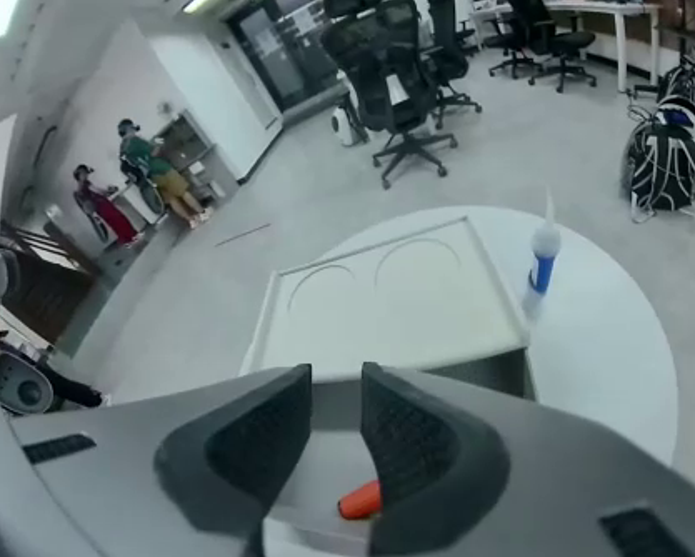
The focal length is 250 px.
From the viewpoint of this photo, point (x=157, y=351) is one hundred sixty-three centimetres away.
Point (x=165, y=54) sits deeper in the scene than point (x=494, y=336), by one hundred sixty-seven centimetres.
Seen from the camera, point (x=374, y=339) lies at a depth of twenty centimetres.
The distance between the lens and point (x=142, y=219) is three hundred fifteen centimetres.
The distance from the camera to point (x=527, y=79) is one hundred eighty centimetres.
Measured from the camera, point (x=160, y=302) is two hundred eight centimetres away.
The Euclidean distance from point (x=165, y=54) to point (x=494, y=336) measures three hundred eighty-three centimetres.
